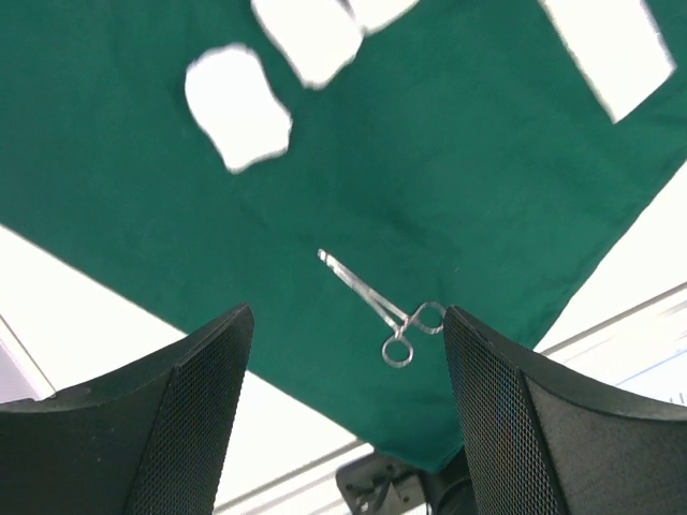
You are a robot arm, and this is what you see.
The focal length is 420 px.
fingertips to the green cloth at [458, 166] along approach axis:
8 inches
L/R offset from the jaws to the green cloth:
3 inches right
